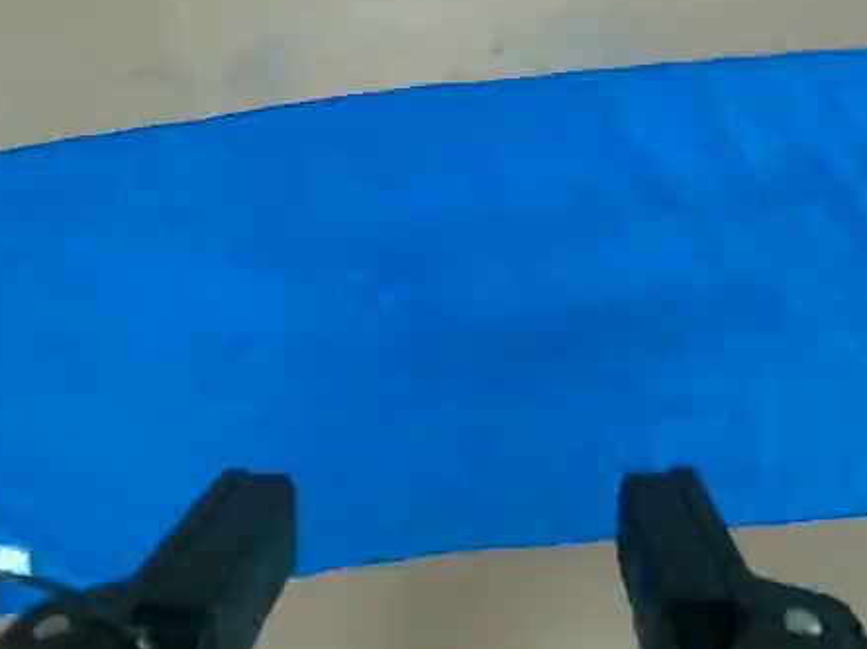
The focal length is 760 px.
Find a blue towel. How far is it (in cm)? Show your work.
Location: (458, 304)
Opposite edges: (415, 88), (461, 548)
Span in the image = sqrt((461 - 415)^2 + (548 - 88)^2) = 462 px
True span: about 34.0 cm
Distance from the camera = focal length * true span / span in the image = 760 * 34.0 / 462 = 55.9 cm
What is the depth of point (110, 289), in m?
0.53
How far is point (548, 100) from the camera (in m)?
0.51
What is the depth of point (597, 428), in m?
0.55
